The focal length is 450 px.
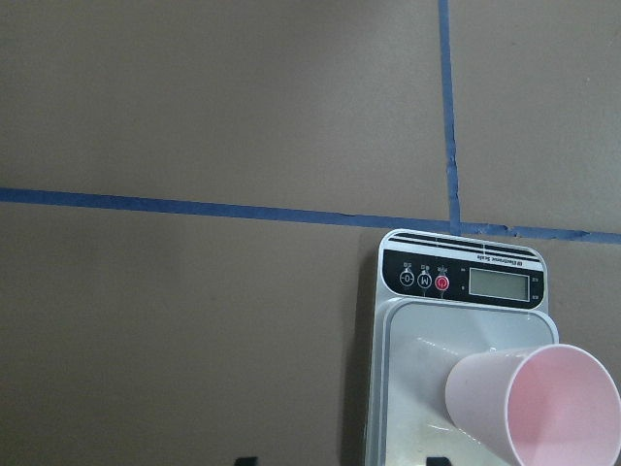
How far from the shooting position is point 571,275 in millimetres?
404

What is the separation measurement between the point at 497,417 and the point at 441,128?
250mm

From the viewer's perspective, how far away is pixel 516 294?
1.200 ft

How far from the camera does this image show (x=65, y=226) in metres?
0.321

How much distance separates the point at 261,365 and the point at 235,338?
0.028 metres

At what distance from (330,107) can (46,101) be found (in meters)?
0.218

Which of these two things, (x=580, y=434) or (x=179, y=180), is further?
(x=179, y=180)

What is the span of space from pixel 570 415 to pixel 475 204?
0.594 feet

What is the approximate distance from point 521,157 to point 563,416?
0.229 m

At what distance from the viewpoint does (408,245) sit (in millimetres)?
353

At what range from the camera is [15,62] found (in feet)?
1.094

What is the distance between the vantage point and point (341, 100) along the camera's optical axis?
38.5 centimetres

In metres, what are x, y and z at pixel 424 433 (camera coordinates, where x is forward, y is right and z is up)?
(0.313, 0.079, -0.137)

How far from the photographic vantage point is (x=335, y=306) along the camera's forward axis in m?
0.352

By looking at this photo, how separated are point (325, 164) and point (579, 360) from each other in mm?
224

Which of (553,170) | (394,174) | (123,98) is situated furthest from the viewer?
(553,170)

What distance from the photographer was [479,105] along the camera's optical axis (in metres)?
0.415

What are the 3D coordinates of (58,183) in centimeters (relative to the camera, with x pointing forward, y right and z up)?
(32.5, -18.2, 3.7)

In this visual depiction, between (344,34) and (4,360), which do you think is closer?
(4,360)

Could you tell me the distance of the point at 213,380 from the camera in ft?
1.063

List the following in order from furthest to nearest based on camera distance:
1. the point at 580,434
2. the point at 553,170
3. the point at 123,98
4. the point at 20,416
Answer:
the point at 553,170, the point at 123,98, the point at 20,416, the point at 580,434

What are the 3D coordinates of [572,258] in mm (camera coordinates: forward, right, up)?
(407, 237, -21)

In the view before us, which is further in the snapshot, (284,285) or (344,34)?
(344,34)
